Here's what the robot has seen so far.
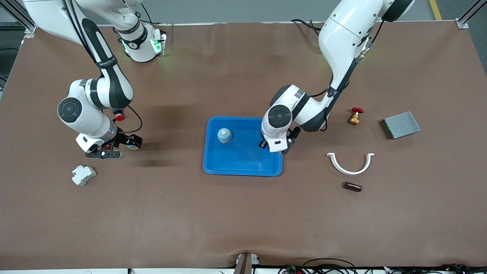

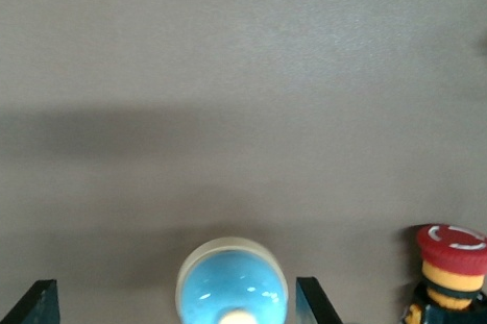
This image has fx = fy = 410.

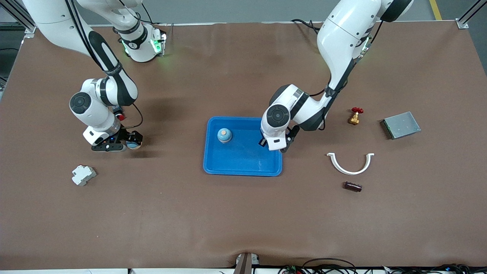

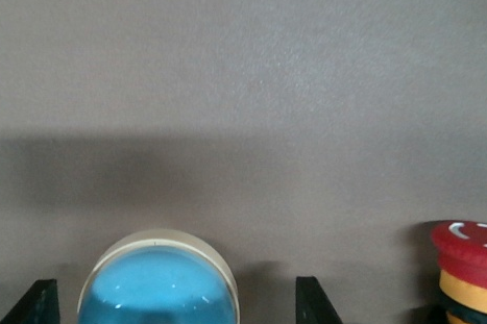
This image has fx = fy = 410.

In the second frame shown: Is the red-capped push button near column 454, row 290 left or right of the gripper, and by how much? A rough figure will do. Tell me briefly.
Maybe 14 centimetres right.
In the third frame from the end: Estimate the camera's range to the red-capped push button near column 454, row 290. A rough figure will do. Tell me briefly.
Its depth is about 21 centimetres.
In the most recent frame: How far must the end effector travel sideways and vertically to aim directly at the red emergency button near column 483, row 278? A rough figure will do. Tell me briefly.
Move the gripper 10 centimetres right and 2 centimetres up.
